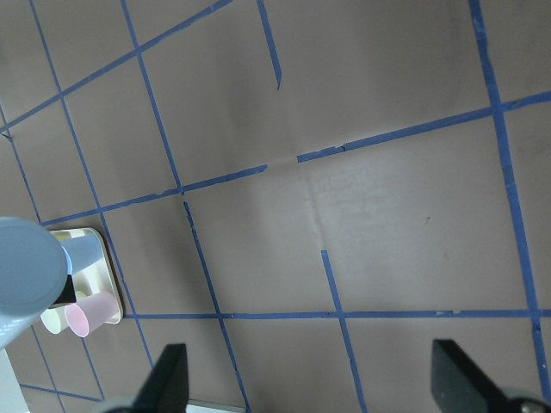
> How broad is the cup seen at (90,311) in m? Roughly is fine.
0.07
> Depth estimate for the cup seen at (90,311), please. Report lengths in m. Roughly is fine.
0.81
